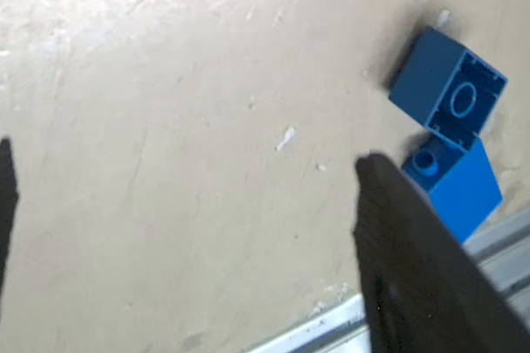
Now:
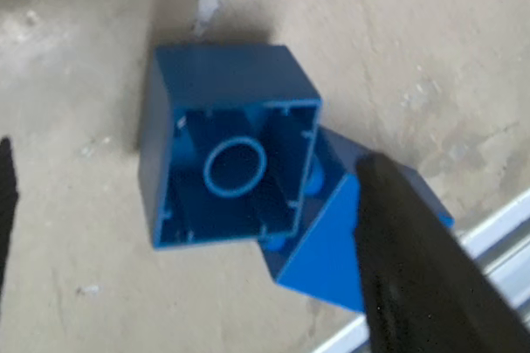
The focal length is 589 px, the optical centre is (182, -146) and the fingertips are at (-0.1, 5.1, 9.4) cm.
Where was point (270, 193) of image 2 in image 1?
[461, 126]
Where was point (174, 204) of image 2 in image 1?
[440, 106]
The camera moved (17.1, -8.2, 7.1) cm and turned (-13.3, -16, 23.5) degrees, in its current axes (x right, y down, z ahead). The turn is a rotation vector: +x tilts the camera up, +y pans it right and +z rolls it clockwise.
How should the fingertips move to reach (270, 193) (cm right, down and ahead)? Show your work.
Same point in image 1: (461, 126)
Lens distortion: small
Corrected for the turn = (461, 126) rotated by (13.3, 16, -23.5) degrees = (748, -170)
Shift in x = 748 - 270 = 478 px
Pixels from centre = 748 - 182 = 566 px
Depth = (focal length * move right - pixels from centre * move ahead) / shift = (589 * 17.1 - 566 * 7.1) / 478 = (10071.9 - 4018.6) / 478 = 6053.3 / 478 = 12.7 cm
Right of the camera ~ 1.9 cm
Down from the camera ~ 6.9 cm
From the fingertips = (right, down, depth) - fingertips = (1.9, 6.9, 12.7) - (-0.1, 5.1, 9.4) = (2.0, 1.8, 3.3) cm
Between the fingers? no
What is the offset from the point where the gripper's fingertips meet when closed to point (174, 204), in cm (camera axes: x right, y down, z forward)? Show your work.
Same point in image 1: (440, 106)
Lens distortion: small
Corrected for the turn = (440, 106) rotated by (13.3, 16, -23.5) degrees = (714, -181)
Shift in x = 714 - 174 = 540 px
Pixels from centre = 714 - 182 = 532 px
Depth = (focal length * move right - pixels from centre * move ahead) / shift = (589 * 17.1 - 532 * 7.1) / 540 = (10071.9 - 3777.2) / 540 = 6294.7 / 540 = 11.7 cm
Right of the camera ~ -0.2 cm
Down from the camera ~ 6.5 cm
From the fingertips = (right, down, depth) - fingertips = (-0.2, 6.5, 11.7) - (-0.1, 5.1, 9.4) = (-0.1, 1.4, 2.3) cm
Between the fingers? no
